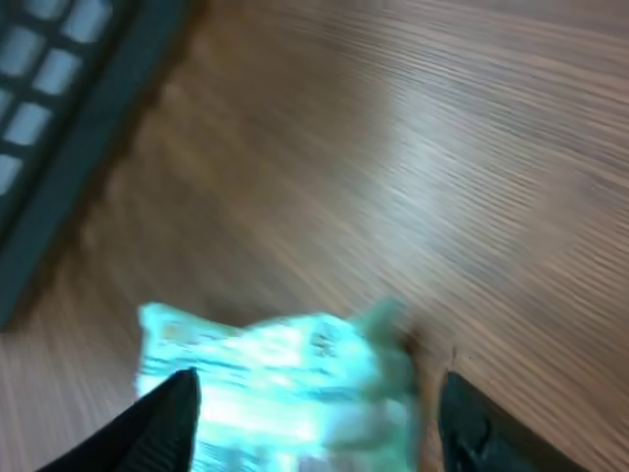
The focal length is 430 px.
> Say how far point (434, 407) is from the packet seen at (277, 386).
55 mm
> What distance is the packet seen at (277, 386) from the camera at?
144 mm
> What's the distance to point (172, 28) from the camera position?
292 mm
